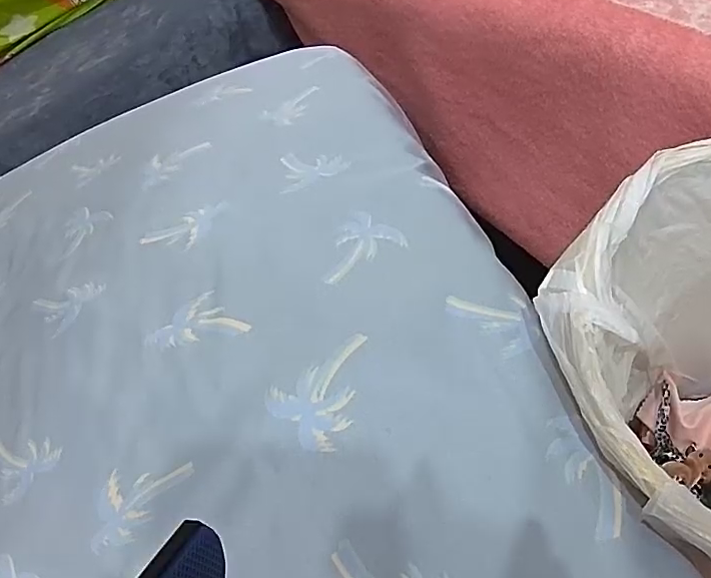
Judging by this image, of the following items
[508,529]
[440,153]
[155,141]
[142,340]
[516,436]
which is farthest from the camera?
[440,153]

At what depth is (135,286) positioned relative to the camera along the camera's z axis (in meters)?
0.339

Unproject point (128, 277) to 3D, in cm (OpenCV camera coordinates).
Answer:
(-13.5, -0.8, 34.7)

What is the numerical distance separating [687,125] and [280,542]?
329mm

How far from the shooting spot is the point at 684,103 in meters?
0.329

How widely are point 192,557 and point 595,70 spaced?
15.33 inches

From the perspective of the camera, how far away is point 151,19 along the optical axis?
0.778 m

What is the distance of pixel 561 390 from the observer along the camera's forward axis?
0.226m

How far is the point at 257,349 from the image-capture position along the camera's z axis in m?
0.282

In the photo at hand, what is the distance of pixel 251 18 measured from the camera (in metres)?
0.757

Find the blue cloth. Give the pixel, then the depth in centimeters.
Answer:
(140,409), 27.5 centimeters

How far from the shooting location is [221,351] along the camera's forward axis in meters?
0.287

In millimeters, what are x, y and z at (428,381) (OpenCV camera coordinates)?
(29, 37, 245)

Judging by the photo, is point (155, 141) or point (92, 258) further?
point (155, 141)

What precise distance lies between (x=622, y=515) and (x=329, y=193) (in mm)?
237

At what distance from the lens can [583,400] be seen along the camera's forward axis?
0.208m

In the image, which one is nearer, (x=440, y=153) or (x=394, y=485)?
(x=394, y=485)
